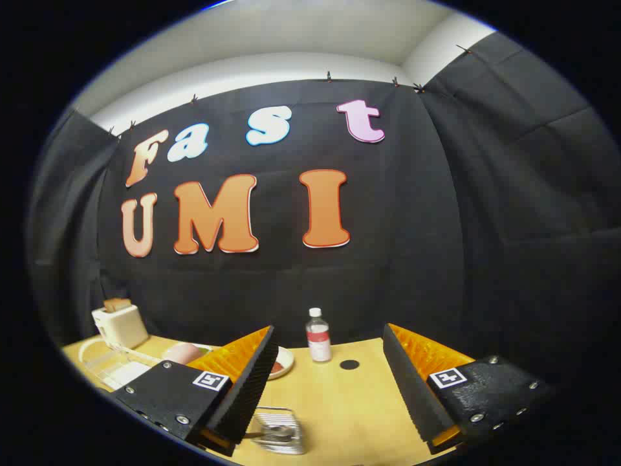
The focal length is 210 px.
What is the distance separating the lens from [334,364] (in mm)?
462

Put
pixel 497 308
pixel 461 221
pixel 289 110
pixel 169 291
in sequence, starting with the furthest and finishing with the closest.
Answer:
1. pixel 289 110
2. pixel 169 291
3. pixel 461 221
4. pixel 497 308

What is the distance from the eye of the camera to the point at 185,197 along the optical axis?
2.268 ft

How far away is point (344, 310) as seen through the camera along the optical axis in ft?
2.184

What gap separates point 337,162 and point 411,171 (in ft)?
0.912

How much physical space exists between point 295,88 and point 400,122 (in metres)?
0.505

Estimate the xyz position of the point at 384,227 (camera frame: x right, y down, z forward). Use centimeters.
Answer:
(25.2, -2.3, 69.4)

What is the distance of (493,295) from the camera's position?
46.6 cm

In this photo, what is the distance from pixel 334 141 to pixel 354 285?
1.968ft

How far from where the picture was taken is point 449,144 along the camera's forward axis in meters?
0.621

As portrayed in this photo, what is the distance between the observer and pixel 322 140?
72.3cm

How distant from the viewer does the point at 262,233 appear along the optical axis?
0.686 meters

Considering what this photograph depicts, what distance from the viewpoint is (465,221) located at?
0.591m

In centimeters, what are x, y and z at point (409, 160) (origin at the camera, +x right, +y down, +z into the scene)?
(37.0, -32.4, 70.0)

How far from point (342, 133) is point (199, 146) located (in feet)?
1.899

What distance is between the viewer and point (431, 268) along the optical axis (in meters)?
0.631

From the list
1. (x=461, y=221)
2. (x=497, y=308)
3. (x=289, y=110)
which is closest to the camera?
(x=497, y=308)

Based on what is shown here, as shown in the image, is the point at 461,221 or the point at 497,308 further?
the point at 461,221

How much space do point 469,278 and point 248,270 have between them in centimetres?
76.4

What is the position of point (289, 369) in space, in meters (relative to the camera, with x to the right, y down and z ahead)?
(-0.064, 0.401, 0.435)

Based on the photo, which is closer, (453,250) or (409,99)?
(453,250)

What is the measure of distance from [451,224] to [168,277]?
106.8 cm

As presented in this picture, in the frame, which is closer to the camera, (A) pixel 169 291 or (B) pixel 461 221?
(B) pixel 461 221
